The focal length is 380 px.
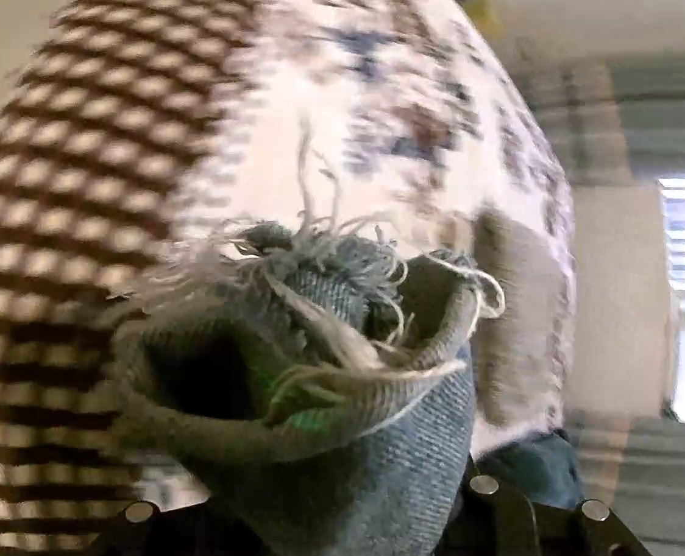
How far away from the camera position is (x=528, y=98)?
5.876 feet

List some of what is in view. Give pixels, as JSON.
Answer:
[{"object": "bedspread", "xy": [130, 159]}, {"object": "jeans", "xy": [337, 390]}]

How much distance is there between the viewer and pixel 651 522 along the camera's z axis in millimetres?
928

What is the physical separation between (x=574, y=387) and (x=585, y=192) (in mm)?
1002

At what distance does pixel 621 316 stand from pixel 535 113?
3.900ft

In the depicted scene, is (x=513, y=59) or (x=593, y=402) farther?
(x=513, y=59)

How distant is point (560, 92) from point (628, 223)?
2.695 ft

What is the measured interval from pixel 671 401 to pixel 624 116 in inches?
56.34

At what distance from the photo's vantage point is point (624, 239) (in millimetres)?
1428

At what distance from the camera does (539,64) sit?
68.96 inches

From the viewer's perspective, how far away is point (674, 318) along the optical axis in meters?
1.259

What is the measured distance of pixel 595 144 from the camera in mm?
1518

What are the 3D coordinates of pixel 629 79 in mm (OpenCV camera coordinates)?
(1499, -1137, 1355)

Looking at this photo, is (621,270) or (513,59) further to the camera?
(513,59)

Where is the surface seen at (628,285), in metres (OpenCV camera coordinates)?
(1.325, -0.001, 1.375)

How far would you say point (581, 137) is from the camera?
5.146 ft

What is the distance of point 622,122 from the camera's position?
55.35 inches
